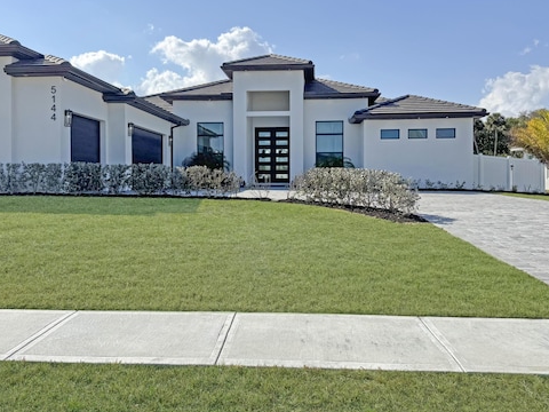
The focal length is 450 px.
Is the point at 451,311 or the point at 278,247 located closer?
the point at 451,311

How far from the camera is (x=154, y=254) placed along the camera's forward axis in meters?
7.04

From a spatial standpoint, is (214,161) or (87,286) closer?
(87,286)

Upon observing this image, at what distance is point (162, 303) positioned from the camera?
16.5 ft

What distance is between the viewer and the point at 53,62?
1397cm

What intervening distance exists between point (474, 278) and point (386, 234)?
110 inches

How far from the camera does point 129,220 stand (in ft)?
31.3

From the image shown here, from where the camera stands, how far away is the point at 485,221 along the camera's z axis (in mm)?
11043

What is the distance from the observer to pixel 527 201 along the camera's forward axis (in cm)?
1615

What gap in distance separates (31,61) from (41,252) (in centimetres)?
1038

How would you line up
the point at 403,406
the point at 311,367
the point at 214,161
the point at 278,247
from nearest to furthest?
the point at 403,406
the point at 311,367
the point at 278,247
the point at 214,161

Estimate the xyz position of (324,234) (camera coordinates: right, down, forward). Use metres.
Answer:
(0.97, 0.54, 8.76)

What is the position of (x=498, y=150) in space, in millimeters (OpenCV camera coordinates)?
(20583, -5127, 41646)

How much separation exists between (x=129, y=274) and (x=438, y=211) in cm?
955

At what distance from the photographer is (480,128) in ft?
131

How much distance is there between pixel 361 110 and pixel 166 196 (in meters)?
12.6

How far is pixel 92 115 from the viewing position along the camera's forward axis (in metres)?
16.2

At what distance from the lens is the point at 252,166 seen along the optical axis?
2403 centimetres

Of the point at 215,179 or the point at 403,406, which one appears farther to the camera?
the point at 215,179

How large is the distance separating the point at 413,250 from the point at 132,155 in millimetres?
13941

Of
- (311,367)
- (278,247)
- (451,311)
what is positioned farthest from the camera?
(278,247)

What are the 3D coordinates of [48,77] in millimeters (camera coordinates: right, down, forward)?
(-7263, -4140, 14164)

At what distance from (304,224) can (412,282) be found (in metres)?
3.89
